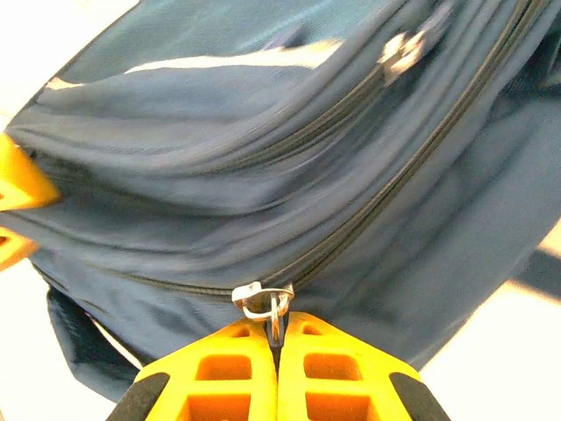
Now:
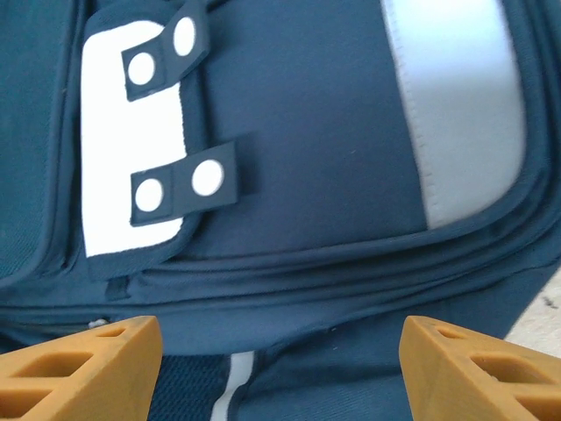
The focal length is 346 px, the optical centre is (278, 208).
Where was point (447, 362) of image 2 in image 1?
on the gripper
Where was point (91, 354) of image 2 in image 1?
on the gripper
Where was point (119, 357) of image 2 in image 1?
on the gripper
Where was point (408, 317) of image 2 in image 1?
on the gripper
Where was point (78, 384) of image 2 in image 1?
on the gripper
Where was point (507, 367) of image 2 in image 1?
on the gripper
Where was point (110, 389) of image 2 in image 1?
on the gripper
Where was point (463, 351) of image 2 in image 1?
on the gripper
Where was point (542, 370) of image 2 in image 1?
on the gripper
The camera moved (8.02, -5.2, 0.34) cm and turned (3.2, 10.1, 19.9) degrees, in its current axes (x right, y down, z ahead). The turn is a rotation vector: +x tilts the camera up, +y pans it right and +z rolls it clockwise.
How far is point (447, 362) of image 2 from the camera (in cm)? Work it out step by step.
Same point in image 1: it moves with the camera, so can't triangulate
Depth ~ 7.0 cm
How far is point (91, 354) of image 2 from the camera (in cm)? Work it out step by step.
Same point in image 1: it moves with the camera, so can't triangulate
Depth ~ 7.1 cm
